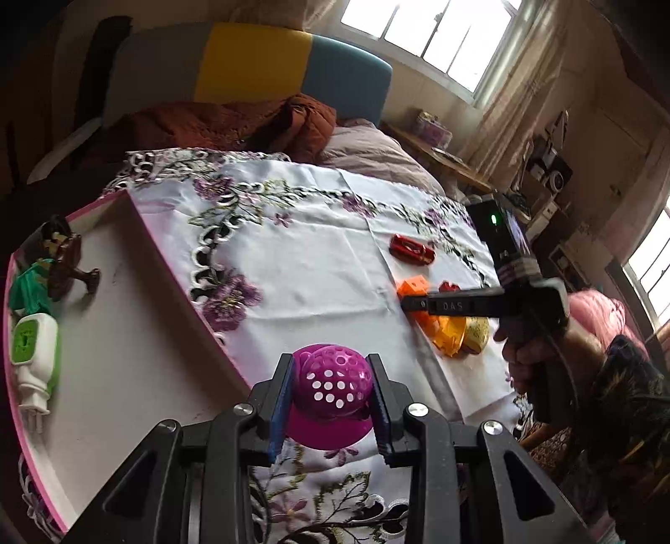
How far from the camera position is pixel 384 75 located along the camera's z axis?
2.545 ft

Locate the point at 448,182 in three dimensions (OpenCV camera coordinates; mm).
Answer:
(582, -537, 1083)

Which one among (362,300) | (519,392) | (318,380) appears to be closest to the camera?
(318,380)

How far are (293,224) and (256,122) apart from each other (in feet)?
1.56

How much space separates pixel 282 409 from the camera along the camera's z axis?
0.08 m

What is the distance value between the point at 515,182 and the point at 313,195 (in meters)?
1.84

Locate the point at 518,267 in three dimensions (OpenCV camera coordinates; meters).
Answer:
(0.145, -0.019, 0.158)

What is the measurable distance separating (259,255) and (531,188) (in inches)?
90.81

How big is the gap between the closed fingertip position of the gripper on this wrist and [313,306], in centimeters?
11.9

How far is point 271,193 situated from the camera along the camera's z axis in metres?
0.35

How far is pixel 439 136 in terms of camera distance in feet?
3.83

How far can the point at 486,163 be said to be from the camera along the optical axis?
52.78 inches

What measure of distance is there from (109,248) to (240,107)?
68.9 centimetres

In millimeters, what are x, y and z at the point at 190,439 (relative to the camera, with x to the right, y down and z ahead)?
(-42, 45, 61)

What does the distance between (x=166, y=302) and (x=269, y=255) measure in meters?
0.12

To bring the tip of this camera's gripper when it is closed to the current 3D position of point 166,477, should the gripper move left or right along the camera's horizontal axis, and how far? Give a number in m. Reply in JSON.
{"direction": "left", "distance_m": 0.041}

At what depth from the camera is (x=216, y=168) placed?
0.36 m

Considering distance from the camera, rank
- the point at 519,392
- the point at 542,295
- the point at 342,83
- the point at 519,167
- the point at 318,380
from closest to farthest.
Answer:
the point at 318,380 < the point at 542,295 < the point at 519,392 < the point at 342,83 < the point at 519,167

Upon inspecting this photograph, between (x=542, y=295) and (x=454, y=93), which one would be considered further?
(x=454, y=93)

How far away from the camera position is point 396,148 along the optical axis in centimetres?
70.3

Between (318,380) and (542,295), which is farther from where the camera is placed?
(542,295)

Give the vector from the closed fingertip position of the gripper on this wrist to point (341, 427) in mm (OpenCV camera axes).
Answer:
(6, 25, -28)

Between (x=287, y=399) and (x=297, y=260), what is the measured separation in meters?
0.20

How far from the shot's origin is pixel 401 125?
1.23 meters

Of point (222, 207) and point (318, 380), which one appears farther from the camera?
point (222, 207)

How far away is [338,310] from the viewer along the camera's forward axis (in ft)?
0.84

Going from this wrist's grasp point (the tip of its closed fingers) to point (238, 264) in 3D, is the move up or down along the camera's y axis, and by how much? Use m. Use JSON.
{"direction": "up", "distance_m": 0.062}
